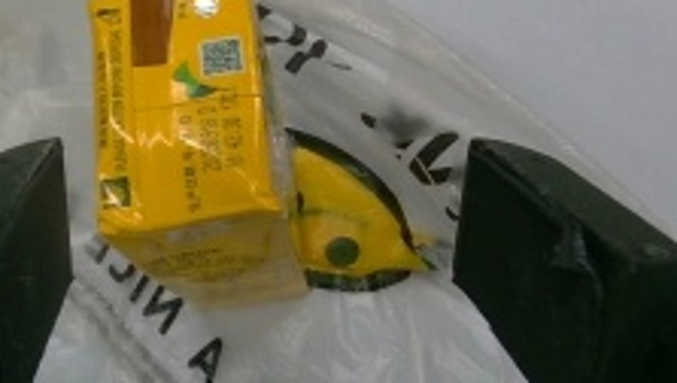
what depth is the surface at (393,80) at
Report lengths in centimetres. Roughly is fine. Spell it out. twenty-one centimetres
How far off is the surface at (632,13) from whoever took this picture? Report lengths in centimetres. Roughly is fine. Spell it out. twenty-seven centimetres
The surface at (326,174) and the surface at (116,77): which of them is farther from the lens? the surface at (326,174)
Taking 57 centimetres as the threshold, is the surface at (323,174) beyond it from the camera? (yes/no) no
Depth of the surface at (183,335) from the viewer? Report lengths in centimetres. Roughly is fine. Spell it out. twenty-three centimetres
